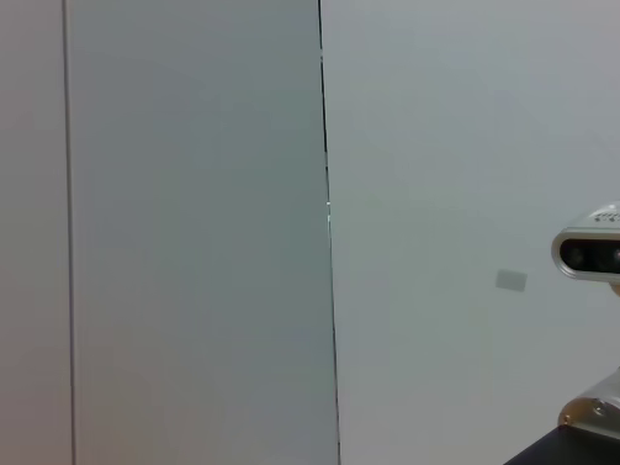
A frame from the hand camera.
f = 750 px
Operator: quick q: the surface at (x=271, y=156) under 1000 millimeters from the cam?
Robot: yep
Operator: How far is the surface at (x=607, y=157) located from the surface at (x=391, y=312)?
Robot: It comes to 286 millimeters.
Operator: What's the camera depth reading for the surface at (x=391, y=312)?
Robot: 863 millimeters from the camera.
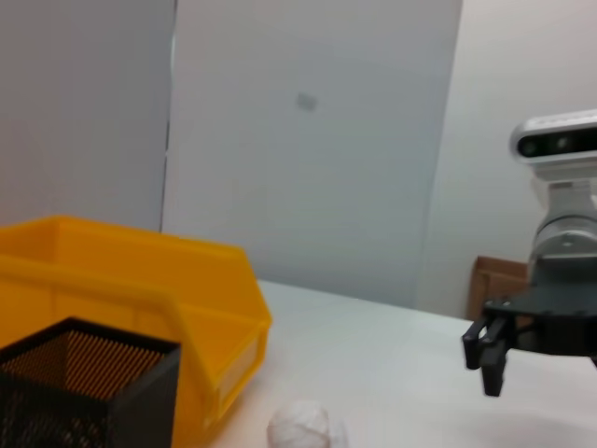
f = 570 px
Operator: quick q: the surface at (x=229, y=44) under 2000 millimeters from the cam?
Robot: yep
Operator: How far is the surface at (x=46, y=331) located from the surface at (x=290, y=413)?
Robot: It comes to 171 millimeters.
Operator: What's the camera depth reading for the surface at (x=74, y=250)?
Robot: 525 millimeters from the camera.
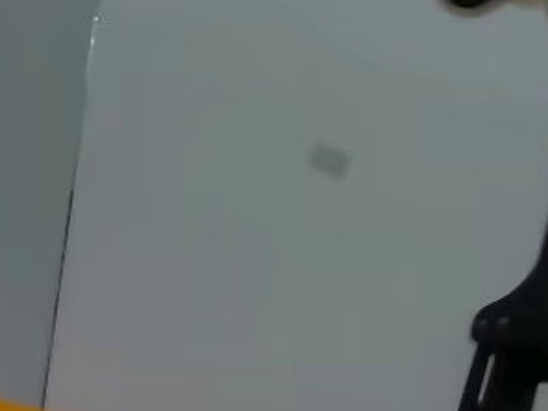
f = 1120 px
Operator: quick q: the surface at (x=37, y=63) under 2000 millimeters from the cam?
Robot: yep
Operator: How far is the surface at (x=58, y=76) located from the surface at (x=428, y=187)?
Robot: It comes to 297 millimeters.
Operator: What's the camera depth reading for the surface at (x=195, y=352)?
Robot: 898 millimeters from the camera.
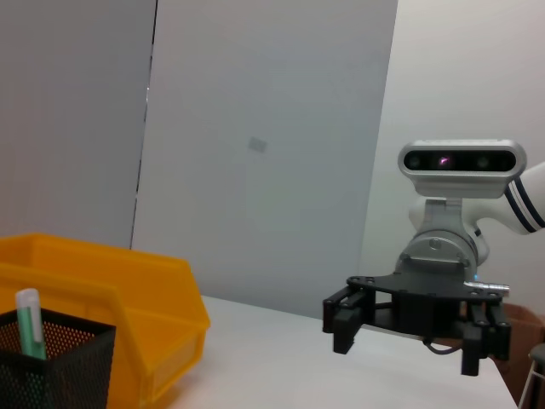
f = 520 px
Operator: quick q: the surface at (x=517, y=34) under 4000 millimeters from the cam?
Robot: yep
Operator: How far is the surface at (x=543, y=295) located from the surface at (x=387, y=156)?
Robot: It comes to 1043 millimeters.
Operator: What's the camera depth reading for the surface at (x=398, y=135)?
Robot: 2149 millimeters from the camera.
